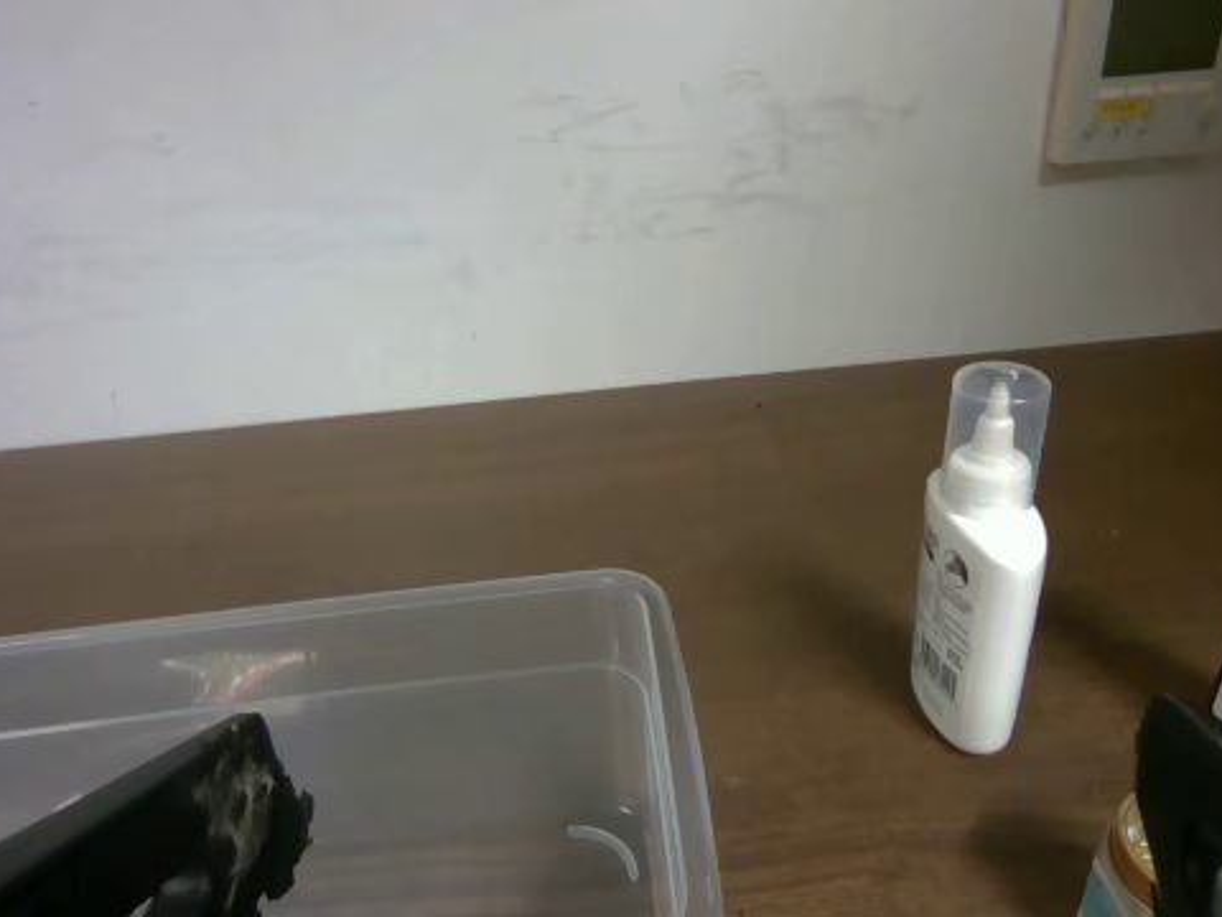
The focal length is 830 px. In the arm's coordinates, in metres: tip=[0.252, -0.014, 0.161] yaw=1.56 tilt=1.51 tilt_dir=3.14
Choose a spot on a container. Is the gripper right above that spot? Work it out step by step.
Container: pixel (472, 709)
Going straight down, the gripper lands: below the image
Offset right in the image ~ -0.074 m
Offset up in the image ~ 0.134 m
Image right, in the arm's axes = (cos(yaw), sin(yaw)) = (cos(1.56), sin(1.56)) = (0.011, 1.000)
Image up, in the arm's axes = (-sin(yaw), cos(yaw)) = (-1.000, 0.011)
Move = offset right * image right + offset up * image up = -0.074 * (0.011, 1.000) + 0.134 * (-1.000, 0.011) = (-0.135, -0.073) m
Goal = tip + move = (0.252, -0.014) + (-0.135, -0.073) = (0.117, -0.087) m
Length of the move = sqrt((-0.135)**2 + (-0.073)**2) = 0.153 m
Lined up (within 0.02 m)? 0.153 >= 0.02, so no
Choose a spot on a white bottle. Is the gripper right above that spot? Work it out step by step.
White bottle: pixel (981, 559)
Going straight down, the gripper lands: below the image
Offset right in the image ~ 0.095 m
Offset up in the image ~ 0.154 m
Image right, in the arm's axes = (cos(yaw), sin(yaw)) = (cos(1.56), sin(1.56)) = (0.011, 1.000)
Image up, in the arm's axes = (-sin(yaw), cos(yaw)) = (-1.000, 0.011)
Move = offset right * image right + offset up * image up = 0.095 * (0.011, 1.000) + 0.154 * (-1.000, 0.011) = (-0.153, 0.097) m
Goal = tip + move = (0.252, -0.014) + (-0.153, 0.097) = (0.099, 0.083) m
Length of the move = sqrt((-0.153)**2 + 0.097**2) = 0.181 m
Lined up (within 0.02 m)? 0.181 >= 0.02, so no
